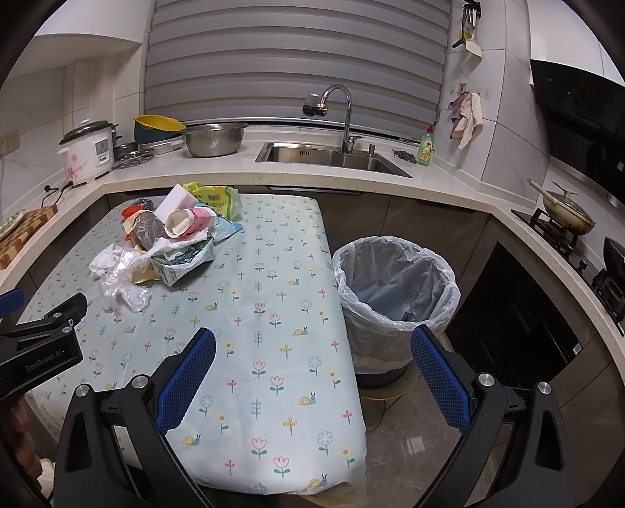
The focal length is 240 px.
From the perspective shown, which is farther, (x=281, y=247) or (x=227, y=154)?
(x=227, y=154)

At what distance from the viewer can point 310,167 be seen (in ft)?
2.439

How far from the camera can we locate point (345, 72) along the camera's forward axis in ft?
3.141

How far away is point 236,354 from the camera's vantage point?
0.276 meters

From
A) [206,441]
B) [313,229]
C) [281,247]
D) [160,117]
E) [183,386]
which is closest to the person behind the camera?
[183,386]

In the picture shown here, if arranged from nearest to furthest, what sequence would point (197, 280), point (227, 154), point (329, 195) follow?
1. point (197, 280)
2. point (329, 195)
3. point (227, 154)

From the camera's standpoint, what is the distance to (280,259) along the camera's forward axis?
44.3 cm

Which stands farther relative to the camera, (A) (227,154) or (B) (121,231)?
(A) (227,154)

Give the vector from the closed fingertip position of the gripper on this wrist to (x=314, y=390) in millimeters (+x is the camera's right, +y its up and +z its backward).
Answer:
(-1, -110, -122)

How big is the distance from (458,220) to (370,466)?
1.044 metres

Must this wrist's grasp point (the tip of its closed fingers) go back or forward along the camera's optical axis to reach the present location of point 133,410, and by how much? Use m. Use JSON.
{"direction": "back", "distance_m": 0.080}

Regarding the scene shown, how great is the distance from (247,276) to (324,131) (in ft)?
3.397

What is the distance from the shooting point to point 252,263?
16.63 inches

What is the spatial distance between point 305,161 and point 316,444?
1.145m

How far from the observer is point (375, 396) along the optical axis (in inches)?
20.83

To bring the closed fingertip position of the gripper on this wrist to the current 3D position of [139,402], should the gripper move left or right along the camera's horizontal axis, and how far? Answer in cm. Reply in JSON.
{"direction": "left", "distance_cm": 5.8}

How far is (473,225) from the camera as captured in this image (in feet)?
2.837

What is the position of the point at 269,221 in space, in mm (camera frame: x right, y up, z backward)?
(-105, 95, -555)

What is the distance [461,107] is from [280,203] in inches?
40.34

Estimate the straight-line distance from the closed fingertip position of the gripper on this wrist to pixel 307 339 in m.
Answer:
0.190

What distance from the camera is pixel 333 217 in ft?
2.595

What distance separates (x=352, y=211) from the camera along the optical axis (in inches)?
30.82

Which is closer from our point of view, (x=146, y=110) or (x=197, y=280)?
(x=197, y=280)

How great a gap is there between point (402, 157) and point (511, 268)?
30.55 inches

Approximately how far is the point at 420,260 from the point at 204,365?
1.631 feet

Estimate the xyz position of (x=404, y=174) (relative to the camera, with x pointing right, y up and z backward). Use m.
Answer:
(0.353, 0.342, -0.856)

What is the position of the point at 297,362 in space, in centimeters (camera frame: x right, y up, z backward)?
(-2.0, -12.2, -27.9)
